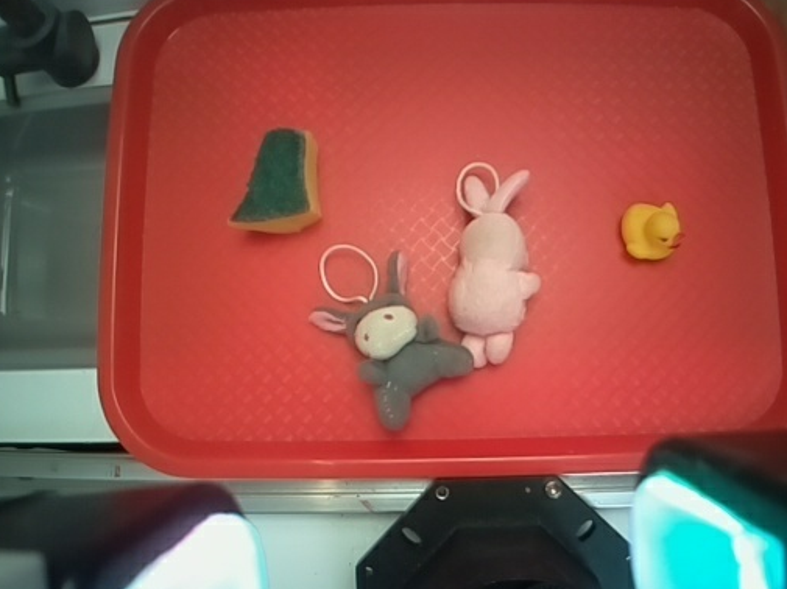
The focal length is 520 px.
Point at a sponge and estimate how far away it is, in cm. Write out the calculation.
Pixel: (281, 181)
Endpoints: (269, 233), (309, 133)
Apparent span = √((309 − 269)² + (233 − 133)²) = 108 px
Actual span ≈ 5.8 cm
Depth = focal length × actual span ÷ apparent span = 520 × 5.8 ÷ 108 = 27.9 cm
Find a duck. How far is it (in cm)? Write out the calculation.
Pixel: (650, 232)
Endpoints: (621, 232), (680, 232)
Apparent span = 680 − 621 = 59 px
Actual span ≈ 3.2 cm
Depth = focal length × actual span ÷ apparent span = 520 × 3.2 ÷ 59 = 28.2 cm
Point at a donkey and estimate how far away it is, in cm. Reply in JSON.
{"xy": [393, 345], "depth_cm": 27.1}
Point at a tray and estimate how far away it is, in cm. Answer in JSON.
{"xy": [633, 45], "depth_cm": 30.6}
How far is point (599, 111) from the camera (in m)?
0.30
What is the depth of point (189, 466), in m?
0.27
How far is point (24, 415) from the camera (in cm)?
28.6
